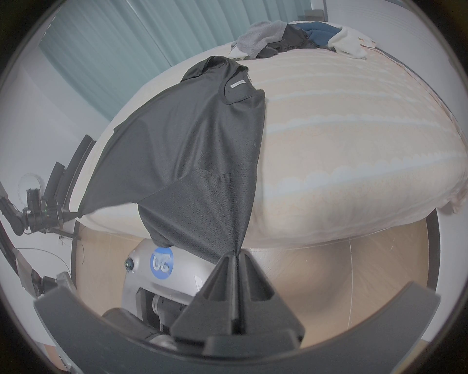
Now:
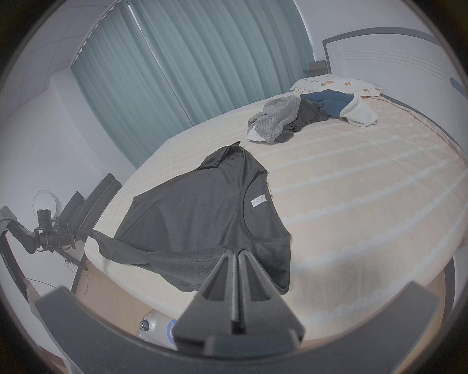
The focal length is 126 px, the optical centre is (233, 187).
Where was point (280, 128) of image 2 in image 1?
[263, 44]
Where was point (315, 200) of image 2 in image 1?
[297, 86]
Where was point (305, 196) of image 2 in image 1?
[286, 84]
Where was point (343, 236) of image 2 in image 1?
[328, 108]
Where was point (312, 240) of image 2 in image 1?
[295, 109]
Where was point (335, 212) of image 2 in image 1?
[317, 93]
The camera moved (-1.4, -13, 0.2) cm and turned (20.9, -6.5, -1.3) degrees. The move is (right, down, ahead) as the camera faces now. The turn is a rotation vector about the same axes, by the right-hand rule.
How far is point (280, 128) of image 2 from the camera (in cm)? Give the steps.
Same point in image 1: (263, 44)
Lens distortion: too large to triangulate
Depth ≈ 35.9 cm
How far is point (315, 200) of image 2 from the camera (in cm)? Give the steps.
Same point in image 1: (297, 86)
Lens distortion: too large to triangulate
Depth ≈ 21.0 cm
